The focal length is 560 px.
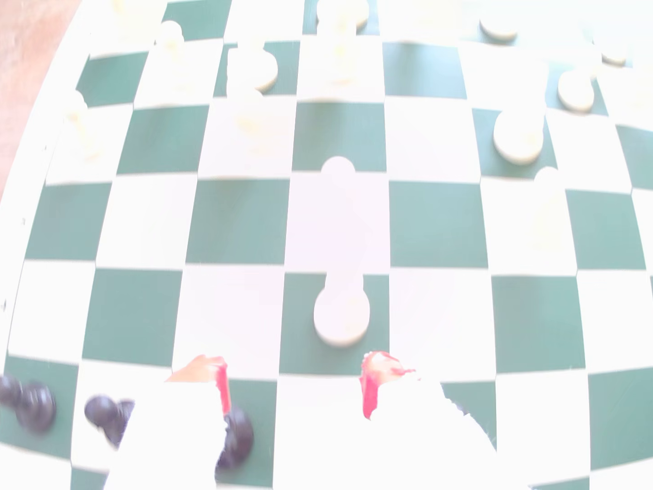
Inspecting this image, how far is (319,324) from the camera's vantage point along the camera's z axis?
0.184m

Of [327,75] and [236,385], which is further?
[327,75]

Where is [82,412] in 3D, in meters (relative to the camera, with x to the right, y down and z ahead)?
(-0.087, 0.060, 0.176)

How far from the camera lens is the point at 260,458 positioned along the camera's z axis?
0.556 feet

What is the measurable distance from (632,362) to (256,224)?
6.11 inches

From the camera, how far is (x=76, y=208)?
0.213m

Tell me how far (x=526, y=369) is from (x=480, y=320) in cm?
2.5

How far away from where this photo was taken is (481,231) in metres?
0.204

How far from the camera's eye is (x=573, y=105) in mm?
229

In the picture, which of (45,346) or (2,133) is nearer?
(45,346)

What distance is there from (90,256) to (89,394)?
55mm

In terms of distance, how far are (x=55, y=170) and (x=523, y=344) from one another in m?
0.205

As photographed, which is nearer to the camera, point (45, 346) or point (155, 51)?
point (45, 346)

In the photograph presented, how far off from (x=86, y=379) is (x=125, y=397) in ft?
0.058

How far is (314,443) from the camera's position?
17.2 centimetres

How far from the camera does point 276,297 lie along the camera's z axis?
0.195 metres

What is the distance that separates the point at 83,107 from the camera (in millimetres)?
206

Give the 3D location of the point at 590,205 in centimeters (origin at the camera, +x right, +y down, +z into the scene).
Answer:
(11.0, -1.7, 20.8)

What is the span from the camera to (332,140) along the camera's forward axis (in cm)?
22.2

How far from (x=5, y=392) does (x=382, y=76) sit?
19.8 cm

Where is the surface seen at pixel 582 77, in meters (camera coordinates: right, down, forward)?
(0.123, -0.081, 0.228)
